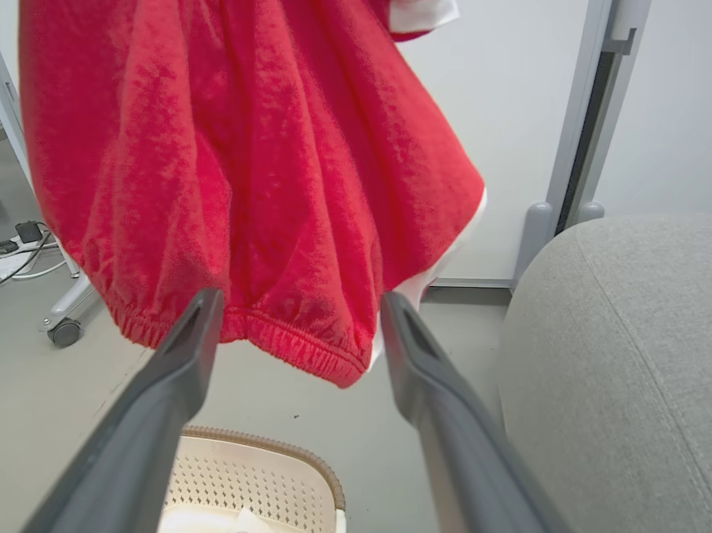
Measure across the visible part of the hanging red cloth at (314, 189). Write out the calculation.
Real size ≈ 17.6 cm
Edge pixels: (34, 189), (484, 189)
Size in pixels = 484 − 34 = 450 px
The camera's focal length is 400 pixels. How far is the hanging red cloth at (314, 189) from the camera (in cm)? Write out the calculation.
Depth = focal length × real size ÷ size in pixels = 400 × 17.6 ÷ 450 = 15.6 cm
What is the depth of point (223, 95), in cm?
14.0
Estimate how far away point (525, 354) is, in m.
0.414
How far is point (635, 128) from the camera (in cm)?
58.2
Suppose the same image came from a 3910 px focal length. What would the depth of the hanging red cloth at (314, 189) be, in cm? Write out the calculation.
Depth = focal length × real size ÷ size in pixels = 3910 × 17.6 ÷ 450 = 152.9 cm
